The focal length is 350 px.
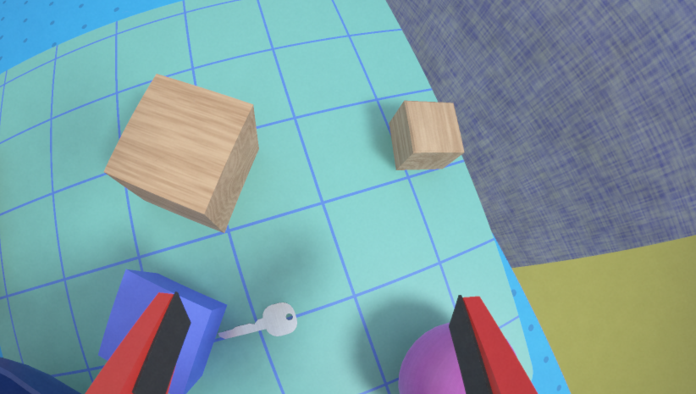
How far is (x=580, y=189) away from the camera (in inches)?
20.01

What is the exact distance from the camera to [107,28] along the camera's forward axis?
21.0cm

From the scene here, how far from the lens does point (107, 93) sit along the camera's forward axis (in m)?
0.199

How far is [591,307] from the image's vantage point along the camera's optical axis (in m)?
1.075

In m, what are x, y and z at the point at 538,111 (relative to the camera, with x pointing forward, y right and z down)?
(0.520, 0.323, -0.144)

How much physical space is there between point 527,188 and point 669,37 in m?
0.409

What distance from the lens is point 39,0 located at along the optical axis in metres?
0.205

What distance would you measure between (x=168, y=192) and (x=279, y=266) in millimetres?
80

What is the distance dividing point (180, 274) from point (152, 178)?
0.069 meters

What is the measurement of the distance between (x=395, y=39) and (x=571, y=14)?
1.075 ft

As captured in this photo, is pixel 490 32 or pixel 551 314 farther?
pixel 551 314

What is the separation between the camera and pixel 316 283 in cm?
19.7

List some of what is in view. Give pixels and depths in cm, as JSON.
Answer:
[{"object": "ball", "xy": [432, 368], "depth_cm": 14.6}, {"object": "cube", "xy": [197, 336], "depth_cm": 13.6}, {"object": "key", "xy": [268, 322], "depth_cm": 18.3}]

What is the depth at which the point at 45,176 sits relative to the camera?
17.6 cm

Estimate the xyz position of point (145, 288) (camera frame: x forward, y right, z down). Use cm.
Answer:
(13.6, -9.2, 4.2)

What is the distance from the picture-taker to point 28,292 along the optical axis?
155 millimetres

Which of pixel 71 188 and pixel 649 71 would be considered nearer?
pixel 71 188
